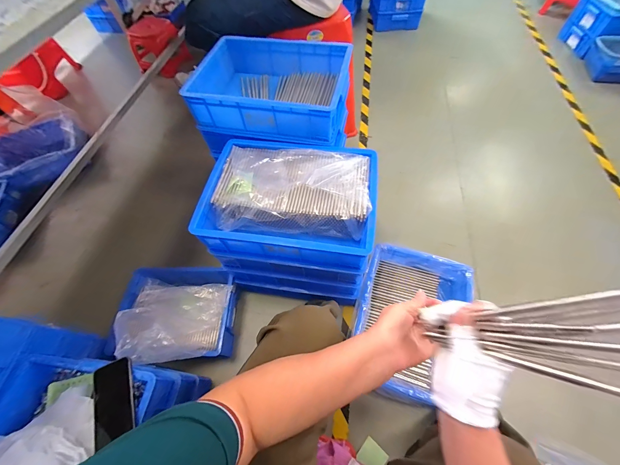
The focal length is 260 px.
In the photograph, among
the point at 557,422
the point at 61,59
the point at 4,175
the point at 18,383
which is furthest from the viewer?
the point at 61,59

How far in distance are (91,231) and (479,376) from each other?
4.929 feet

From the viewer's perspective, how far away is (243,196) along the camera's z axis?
24.72 inches

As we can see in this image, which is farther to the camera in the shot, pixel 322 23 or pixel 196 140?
pixel 196 140

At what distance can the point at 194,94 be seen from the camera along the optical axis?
66.9cm

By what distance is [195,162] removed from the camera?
1.279 m

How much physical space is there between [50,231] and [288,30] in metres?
1.258

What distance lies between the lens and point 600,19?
4.327 feet

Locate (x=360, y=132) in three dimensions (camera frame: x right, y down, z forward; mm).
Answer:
(251, -495, 1294)

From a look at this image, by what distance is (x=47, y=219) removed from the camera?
1.104 m

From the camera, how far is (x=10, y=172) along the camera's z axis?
107.6 cm

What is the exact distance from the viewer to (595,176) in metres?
1.089

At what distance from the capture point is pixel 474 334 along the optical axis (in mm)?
288

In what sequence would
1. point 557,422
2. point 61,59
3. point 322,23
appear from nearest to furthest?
1. point 322,23
2. point 557,422
3. point 61,59

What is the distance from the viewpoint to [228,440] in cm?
26.4

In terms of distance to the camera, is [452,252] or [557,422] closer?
[452,252]

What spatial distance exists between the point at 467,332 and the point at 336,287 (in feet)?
1.779

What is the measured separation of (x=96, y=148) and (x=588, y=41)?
252.0cm

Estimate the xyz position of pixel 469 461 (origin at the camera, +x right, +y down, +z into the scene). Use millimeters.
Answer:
(167, 239, 273)

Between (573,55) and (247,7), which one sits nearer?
(247,7)

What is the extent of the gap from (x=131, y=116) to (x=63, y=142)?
1.022ft

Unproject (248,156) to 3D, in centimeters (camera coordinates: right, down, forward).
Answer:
(-16.2, -20.0, 69.3)

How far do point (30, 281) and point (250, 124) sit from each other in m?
1.139
